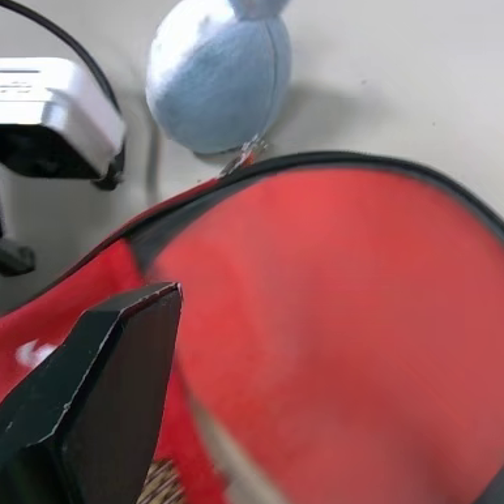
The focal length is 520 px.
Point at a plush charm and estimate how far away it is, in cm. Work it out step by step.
Pixel: (221, 54)
Edges: (149, 59), (290, 63)
Size in pixels = sqrt((290 - 149)**2 + (63 - 59)**2) = 141 px
True size ~ 7.1 cm
Distance = focal length * true size / size in pixels = 520 * 7.1 / 141 = 26.2 cm
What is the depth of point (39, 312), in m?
0.184
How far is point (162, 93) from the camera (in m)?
0.253
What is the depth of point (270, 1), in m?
0.252
